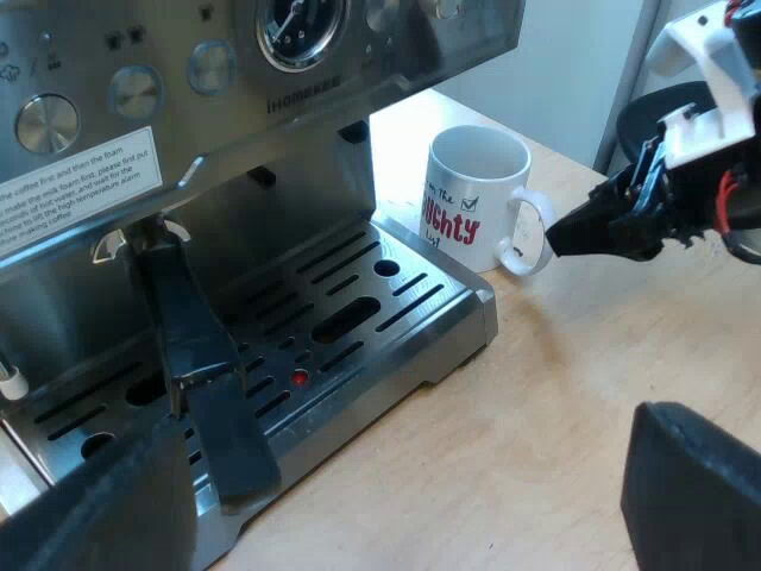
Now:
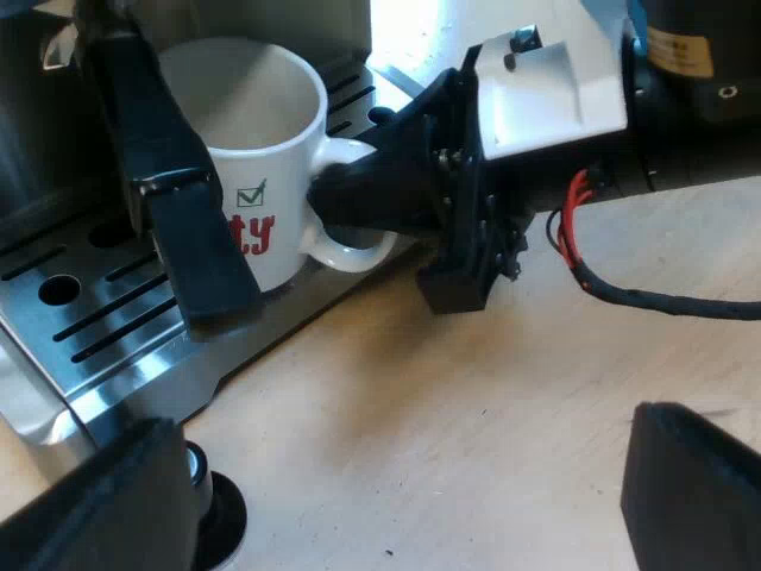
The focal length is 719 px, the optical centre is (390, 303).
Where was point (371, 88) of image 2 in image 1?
[376, 243]
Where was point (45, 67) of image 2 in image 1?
[95, 261]
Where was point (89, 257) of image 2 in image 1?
[127, 414]
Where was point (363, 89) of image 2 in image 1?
[369, 245]
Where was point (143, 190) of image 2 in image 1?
[182, 385]
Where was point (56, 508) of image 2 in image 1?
on the gripper
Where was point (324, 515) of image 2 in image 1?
out of view
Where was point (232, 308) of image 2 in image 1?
[255, 486]
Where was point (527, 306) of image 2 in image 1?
[527, 438]
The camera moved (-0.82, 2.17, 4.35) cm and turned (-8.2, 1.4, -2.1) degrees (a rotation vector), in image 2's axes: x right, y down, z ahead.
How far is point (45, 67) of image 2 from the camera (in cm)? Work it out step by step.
In image 1: (95, 261)
Lens distortion: small
With the camera's turn undone = (95, 261) rotated by (8.2, -1.4, 2.1) degrees = (72, 144)
Shift in y = 144 - 67 = 77 px
Pixels from centre = 144 - 303 = -159 px
Depth = (focal length * move down - pixels from centre * move ahead) / shift = (719 * 2.17 - (-159) * 4.35) / 77 = (1560.23 - (-691.65)) / 77 = 2251.88 / 77 = 29.2 cm
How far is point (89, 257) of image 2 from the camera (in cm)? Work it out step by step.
In image 1: (127, 414)
Lens distortion: small
With the camera's turn undone = (127, 414) rotated by (8.2, -1.4, 2.1) degrees = (108, 301)
Shift in y = 301 - 257 = 44 px
Pixels from centre = 301 - 303 = -2 px
Depth = (focal length * move down - pixels from centre * move ahead) / shift = (719 * 2.17 - (-2) * 4.35) / 44 = (1560.23 - (-8.7)) / 44 = 1568.93 / 44 = 35.7 cm
